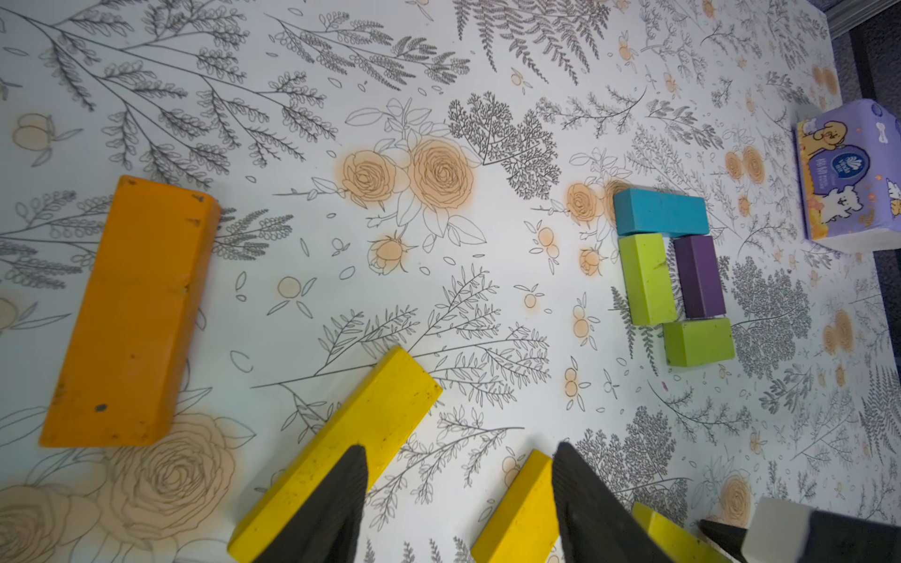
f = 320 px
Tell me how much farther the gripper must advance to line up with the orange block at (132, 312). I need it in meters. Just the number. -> 0.033
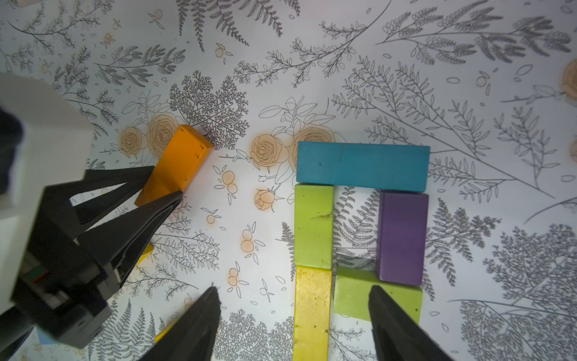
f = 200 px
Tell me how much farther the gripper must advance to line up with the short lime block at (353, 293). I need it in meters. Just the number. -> 0.039
